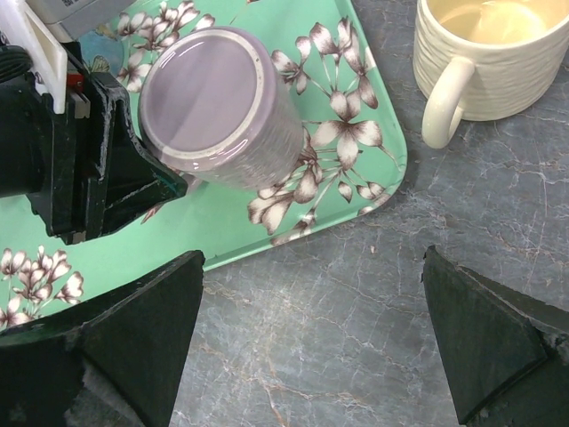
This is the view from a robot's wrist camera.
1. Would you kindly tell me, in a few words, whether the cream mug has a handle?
Yes, it does.
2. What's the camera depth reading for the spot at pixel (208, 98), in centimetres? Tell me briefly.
25.2 centimetres, roughly.
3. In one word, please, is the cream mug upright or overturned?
Upright
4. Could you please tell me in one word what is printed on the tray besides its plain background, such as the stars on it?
Flowers
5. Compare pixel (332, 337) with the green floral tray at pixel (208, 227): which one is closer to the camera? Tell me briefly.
Pixel (332, 337) is in front.
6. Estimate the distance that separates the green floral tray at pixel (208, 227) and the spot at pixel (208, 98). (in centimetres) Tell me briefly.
~11.8 centimetres
